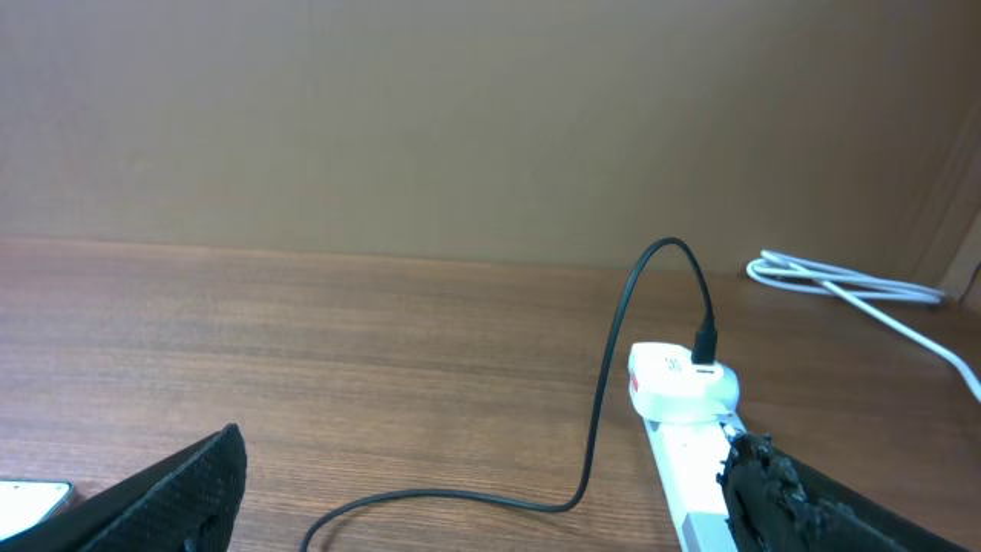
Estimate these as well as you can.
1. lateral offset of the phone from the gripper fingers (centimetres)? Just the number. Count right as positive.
-26.6
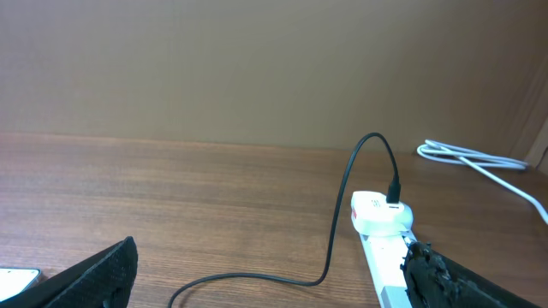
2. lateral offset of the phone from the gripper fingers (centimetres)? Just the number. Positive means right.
-26.6
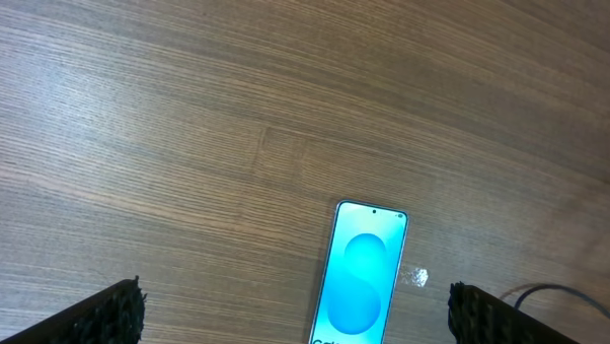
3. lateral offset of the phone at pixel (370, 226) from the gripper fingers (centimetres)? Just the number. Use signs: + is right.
6.2
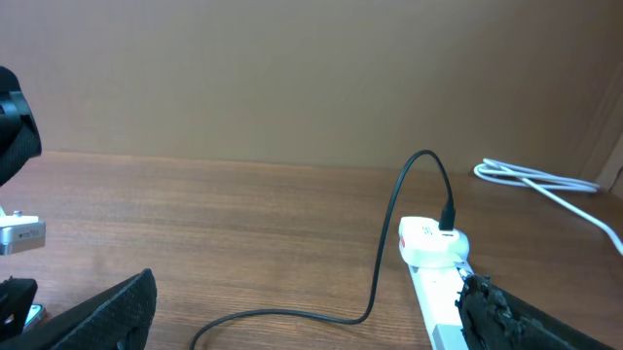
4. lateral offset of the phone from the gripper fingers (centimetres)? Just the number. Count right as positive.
-25.4
